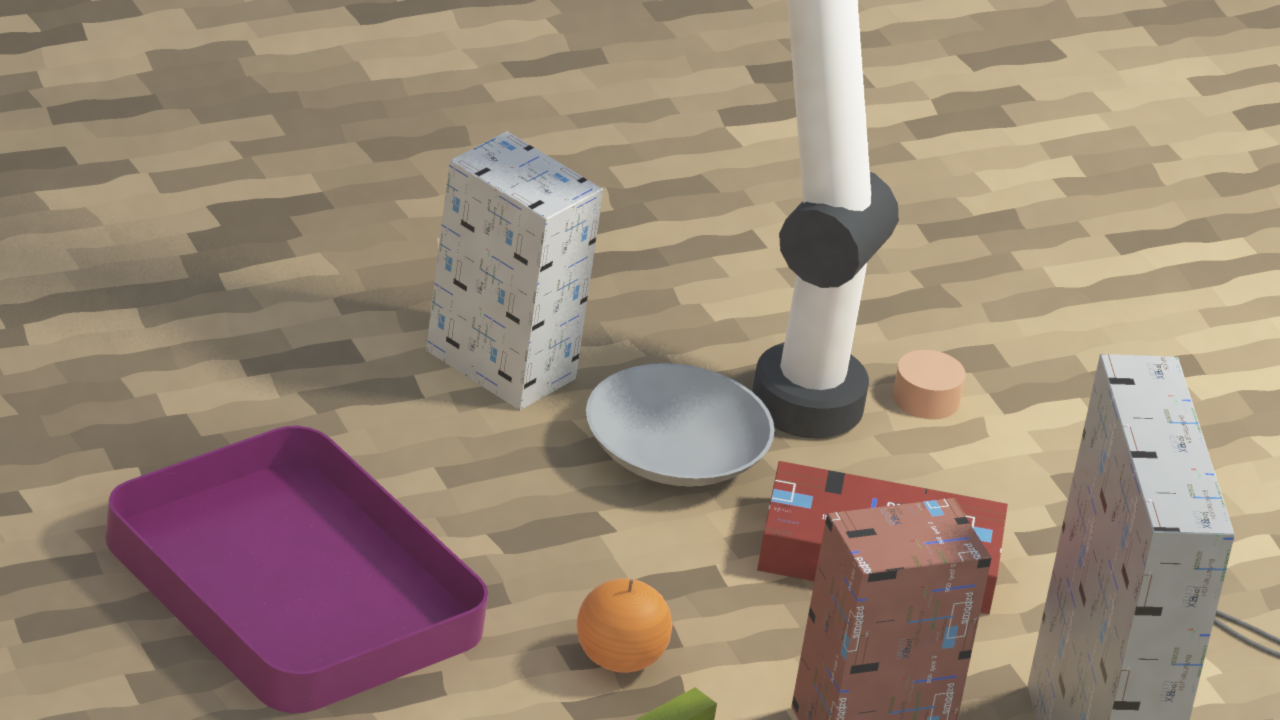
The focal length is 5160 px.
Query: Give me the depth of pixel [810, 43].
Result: 3.69 m
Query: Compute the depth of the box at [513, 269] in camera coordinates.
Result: 3.79 m
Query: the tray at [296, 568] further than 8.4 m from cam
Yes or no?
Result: No
